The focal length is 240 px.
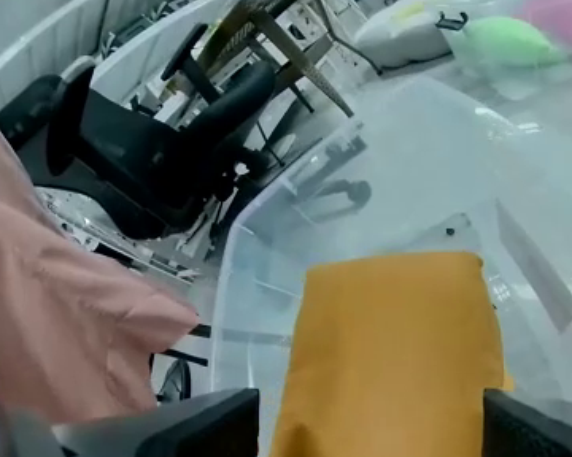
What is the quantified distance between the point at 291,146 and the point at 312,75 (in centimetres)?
56.8

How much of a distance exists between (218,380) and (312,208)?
1.098 feet

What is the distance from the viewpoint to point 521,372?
0.627 feet

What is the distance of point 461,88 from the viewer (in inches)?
26.08

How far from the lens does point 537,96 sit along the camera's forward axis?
40.9cm

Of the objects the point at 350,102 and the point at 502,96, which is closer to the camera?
the point at 502,96

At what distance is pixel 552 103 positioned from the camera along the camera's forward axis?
0.365m

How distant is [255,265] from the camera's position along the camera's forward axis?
0.469 m

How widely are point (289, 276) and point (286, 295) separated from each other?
0.157 feet

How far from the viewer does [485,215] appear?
1.208 feet

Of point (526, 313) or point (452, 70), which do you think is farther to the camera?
point (452, 70)

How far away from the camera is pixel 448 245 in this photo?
0.403 meters

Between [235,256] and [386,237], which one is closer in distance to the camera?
[235,256]

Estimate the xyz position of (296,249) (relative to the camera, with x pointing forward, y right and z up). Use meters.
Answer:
(0.543, 0.022, -0.047)

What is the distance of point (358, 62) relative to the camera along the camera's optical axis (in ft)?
5.430

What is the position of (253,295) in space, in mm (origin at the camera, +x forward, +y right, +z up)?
(426, -60, -117)

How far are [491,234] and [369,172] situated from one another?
0.865 ft
